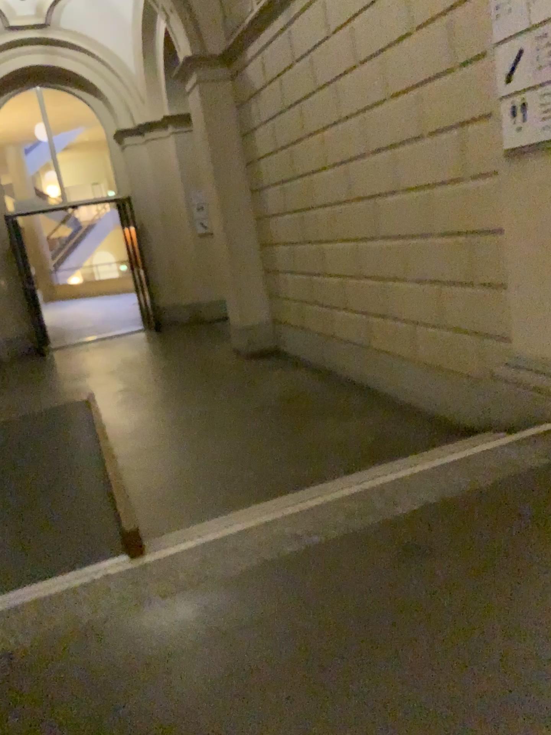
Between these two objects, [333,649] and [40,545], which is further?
[40,545]

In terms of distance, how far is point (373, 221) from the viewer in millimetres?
4262

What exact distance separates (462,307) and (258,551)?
2081 mm

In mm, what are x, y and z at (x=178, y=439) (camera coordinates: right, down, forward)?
(-697, 578, 4469)

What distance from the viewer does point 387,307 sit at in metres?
4.39

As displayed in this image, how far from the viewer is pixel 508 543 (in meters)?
1.87

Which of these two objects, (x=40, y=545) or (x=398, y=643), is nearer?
(x=398, y=643)

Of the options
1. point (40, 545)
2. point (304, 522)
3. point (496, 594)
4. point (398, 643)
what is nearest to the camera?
point (398, 643)

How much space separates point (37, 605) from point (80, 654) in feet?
1.20

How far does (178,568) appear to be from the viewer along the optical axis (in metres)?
2.03

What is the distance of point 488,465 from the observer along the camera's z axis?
2.40 metres

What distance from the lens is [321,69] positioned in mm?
4438

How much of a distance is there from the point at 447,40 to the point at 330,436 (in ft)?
7.80

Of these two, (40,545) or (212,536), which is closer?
(212,536)

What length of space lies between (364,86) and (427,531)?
3.01 metres

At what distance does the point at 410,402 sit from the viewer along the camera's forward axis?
14.2 ft

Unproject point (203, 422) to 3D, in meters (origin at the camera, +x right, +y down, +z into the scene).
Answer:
(-0.54, 0.48, 4.77)

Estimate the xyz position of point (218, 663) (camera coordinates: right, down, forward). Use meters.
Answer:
(-0.14, 0.77, 1.57)

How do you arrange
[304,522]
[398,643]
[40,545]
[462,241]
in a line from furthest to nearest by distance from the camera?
[462,241], [40,545], [304,522], [398,643]

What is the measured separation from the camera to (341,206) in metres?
4.66

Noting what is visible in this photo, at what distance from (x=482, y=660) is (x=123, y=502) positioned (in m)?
1.81

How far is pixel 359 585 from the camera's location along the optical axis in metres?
1.78

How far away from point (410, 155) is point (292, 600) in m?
2.77
